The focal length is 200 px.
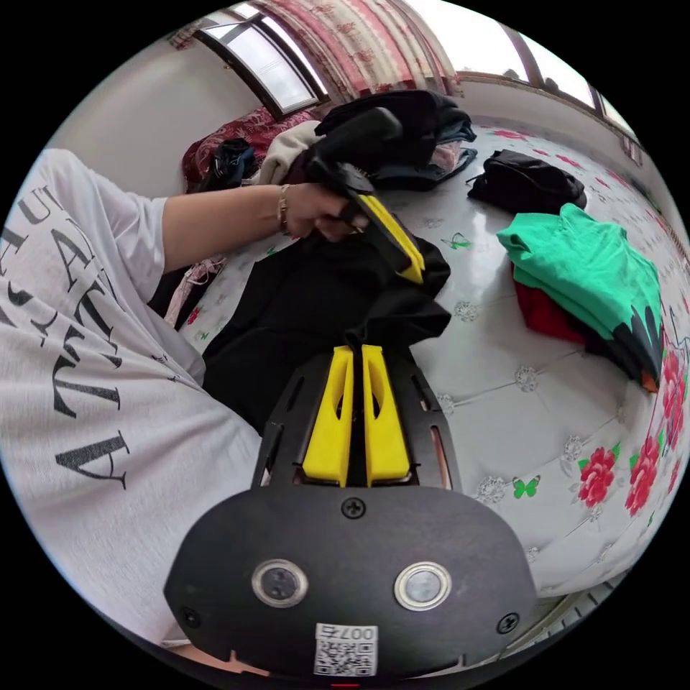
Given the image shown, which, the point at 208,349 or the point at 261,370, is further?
the point at 208,349

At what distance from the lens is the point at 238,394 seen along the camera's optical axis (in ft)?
1.116

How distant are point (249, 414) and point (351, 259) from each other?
33.2cm

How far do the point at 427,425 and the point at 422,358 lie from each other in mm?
187

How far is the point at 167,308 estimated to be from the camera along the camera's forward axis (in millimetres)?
553

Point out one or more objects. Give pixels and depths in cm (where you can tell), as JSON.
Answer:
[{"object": "crumpled black garment", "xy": [525, 184]}, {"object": "black shirt", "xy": [317, 302], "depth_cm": 35.0}]

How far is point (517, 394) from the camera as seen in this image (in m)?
0.177

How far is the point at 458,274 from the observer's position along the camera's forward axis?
266 mm

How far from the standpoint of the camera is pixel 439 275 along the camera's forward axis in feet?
0.796

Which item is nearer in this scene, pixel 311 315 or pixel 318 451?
pixel 318 451

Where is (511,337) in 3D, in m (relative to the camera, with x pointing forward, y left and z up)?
(0.201, -0.212, 0.020)

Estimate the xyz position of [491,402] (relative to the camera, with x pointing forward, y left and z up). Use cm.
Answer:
(18.7, -16.9, -5.6)

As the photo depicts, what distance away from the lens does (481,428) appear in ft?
0.599

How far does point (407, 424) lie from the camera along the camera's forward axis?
7.1cm

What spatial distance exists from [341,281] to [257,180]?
18.34 inches

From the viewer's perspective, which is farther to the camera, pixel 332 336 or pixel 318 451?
pixel 332 336

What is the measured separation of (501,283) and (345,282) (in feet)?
0.825

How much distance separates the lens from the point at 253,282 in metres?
0.465
